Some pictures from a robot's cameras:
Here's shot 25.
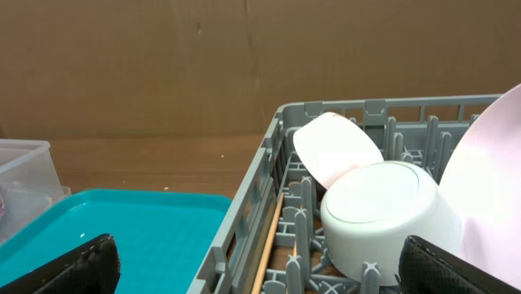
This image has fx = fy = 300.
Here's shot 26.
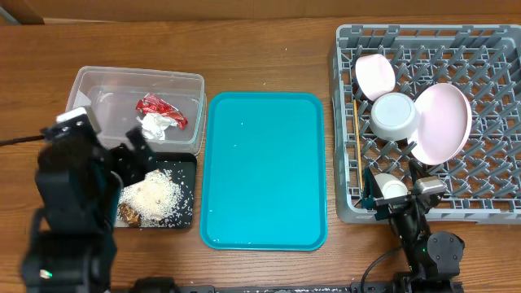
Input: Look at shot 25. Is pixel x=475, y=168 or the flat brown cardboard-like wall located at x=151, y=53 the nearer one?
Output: Pixel x=475, y=168
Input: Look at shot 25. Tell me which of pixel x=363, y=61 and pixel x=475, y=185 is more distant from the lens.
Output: Pixel x=363, y=61
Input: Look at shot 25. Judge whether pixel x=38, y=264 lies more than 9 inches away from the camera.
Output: Yep
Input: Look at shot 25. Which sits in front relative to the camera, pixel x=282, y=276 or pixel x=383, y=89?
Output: Pixel x=282, y=276
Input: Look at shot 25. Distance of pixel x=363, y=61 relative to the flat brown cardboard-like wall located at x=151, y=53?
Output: 16.6 inches
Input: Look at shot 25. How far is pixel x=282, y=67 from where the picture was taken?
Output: 22.5 inches
